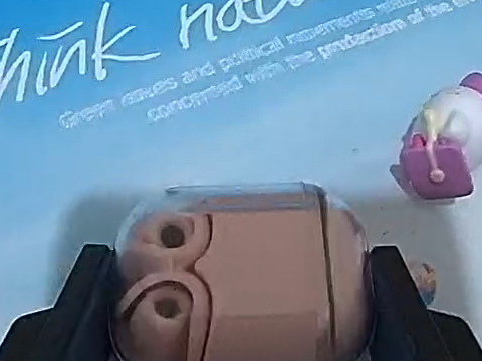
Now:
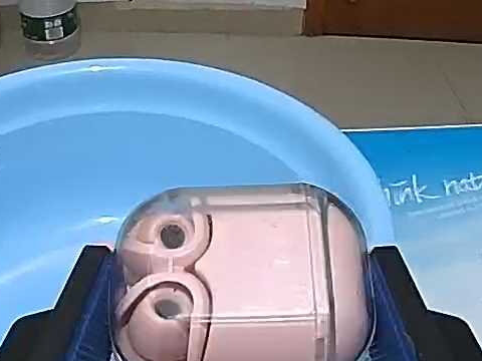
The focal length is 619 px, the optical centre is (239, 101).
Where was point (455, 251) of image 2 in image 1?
hidden
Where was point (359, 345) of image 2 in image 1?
on the gripper
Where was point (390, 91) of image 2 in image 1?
out of view
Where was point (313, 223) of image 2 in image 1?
moved
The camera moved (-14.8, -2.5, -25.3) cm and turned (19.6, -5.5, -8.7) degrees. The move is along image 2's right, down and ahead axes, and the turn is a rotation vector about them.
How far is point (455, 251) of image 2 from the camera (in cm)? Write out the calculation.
Match in image 1: hidden, so can't triangulate
Estimated depth ≈ 37.5 cm
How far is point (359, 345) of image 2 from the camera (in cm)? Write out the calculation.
Match in image 1: it moves with the camera, so can't triangulate
Estimated depth ≈ 9.9 cm
